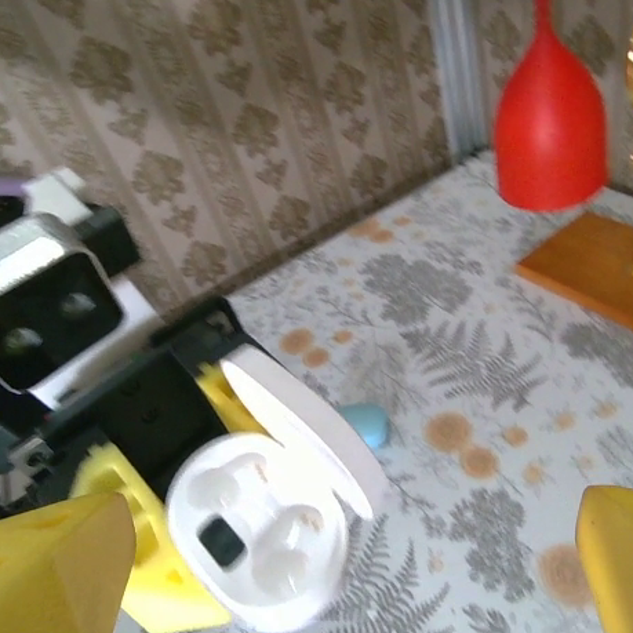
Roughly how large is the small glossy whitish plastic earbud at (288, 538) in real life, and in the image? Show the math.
True size ≈ 2.3 cm
Edge pixels: (273, 595), (298, 506)
Size in the image = √((298 − 273)² + (595 − 506)²) = 92 px
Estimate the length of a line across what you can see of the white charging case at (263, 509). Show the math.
True size ≈ 5.7 cm
Edge pixels: (218, 600), (319, 397)
Size in the image = √((319 − 218)² + (600 − 397)²) = 227 px
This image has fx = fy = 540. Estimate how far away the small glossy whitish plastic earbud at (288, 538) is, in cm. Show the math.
Distance from the camera = focal length × true size / size in the image = 540 × 2.3 / 92 = 13.5 cm
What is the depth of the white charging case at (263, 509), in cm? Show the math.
Distance from the camera = focal length × true size / size in the image = 540 × 5.7 / 227 = 13.6 cm
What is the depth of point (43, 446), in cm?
18.3
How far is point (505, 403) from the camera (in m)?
0.482
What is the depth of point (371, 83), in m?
0.766
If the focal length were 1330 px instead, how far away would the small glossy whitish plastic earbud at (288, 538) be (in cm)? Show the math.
Distance from the camera = focal length × true size / size in the image = 1330 × 2.3 / 92 = 33.2 cm
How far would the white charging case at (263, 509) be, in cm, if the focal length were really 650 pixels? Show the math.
Distance from the camera = focal length × true size / size in the image = 650 × 5.7 / 227 = 16.3 cm
